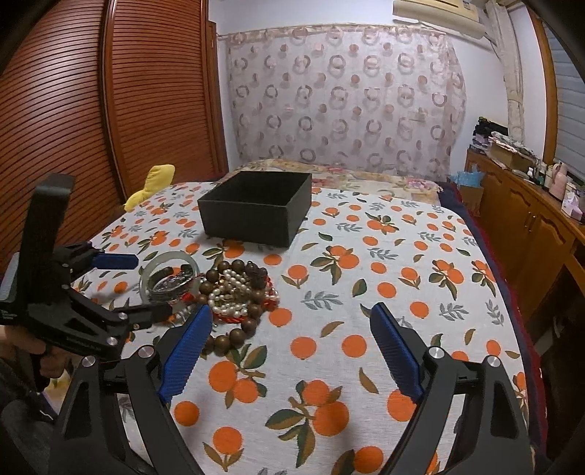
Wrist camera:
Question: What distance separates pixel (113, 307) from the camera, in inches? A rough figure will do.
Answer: 8in

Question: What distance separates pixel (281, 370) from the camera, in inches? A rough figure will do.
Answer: 6in

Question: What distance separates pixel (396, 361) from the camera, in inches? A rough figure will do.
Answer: 3in

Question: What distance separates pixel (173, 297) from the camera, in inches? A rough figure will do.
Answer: 8in

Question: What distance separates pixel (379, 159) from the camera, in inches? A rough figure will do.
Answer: 76in

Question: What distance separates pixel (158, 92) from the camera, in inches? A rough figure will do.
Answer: 30in

